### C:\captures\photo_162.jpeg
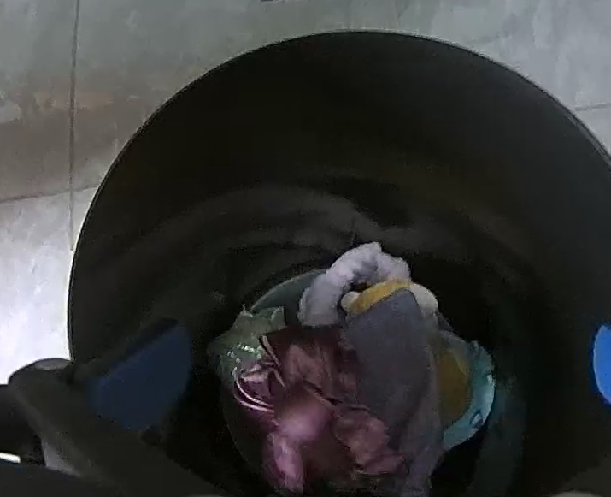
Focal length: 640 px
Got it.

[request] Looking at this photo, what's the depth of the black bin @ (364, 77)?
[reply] Depth: 27.3 cm.
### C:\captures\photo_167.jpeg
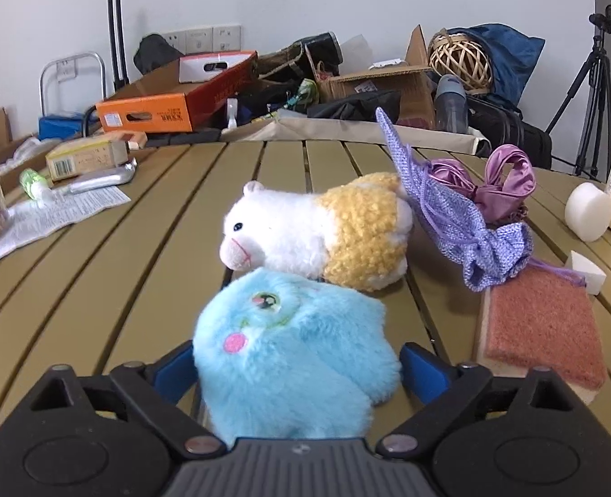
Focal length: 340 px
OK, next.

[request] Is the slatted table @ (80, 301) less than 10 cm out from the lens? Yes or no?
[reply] no
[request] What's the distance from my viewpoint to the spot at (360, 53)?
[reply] 81.3 cm or so.
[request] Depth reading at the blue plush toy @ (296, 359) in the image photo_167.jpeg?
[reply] That's 11.3 cm.
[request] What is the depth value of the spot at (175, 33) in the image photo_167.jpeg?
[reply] It's 84.9 cm away.
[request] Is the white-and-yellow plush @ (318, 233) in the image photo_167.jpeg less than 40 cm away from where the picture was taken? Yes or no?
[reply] yes
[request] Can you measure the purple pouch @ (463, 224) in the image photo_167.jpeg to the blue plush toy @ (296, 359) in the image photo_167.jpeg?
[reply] 11.7 cm
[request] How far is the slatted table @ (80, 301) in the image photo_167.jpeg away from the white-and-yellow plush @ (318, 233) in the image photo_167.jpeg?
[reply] Around 16.5 cm.
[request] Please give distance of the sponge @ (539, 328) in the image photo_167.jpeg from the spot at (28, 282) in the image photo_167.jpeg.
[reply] About 34.4 cm.
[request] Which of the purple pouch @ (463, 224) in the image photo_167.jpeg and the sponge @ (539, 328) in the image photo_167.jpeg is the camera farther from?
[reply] The purple pouch is further.
